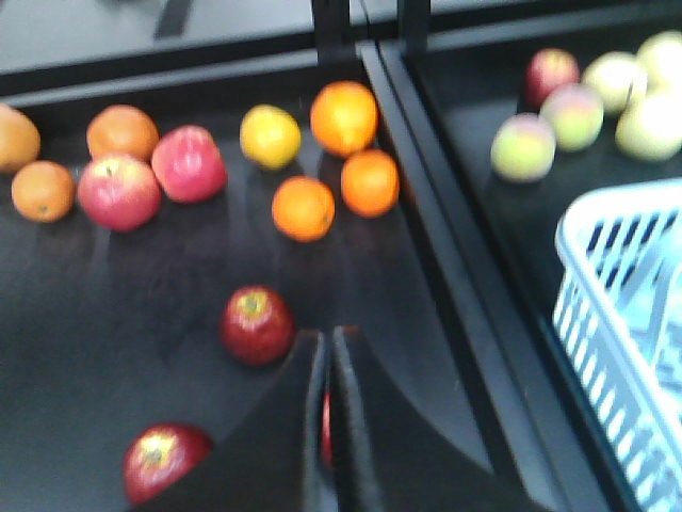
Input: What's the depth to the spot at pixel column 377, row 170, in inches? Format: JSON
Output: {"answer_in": 24.7}
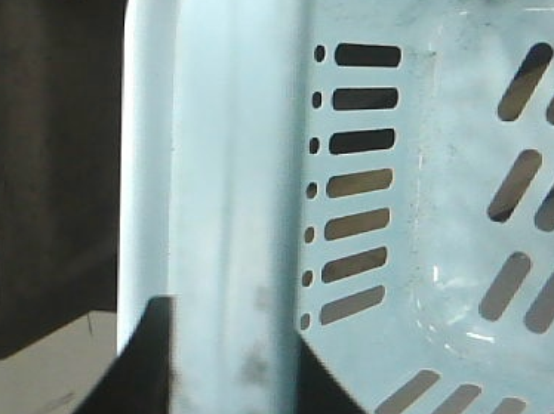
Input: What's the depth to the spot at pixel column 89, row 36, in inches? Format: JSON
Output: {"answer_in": 40.7}
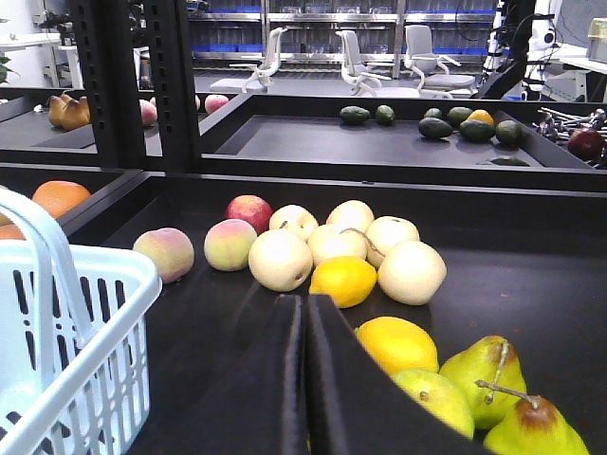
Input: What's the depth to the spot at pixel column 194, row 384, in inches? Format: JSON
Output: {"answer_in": 19.1}
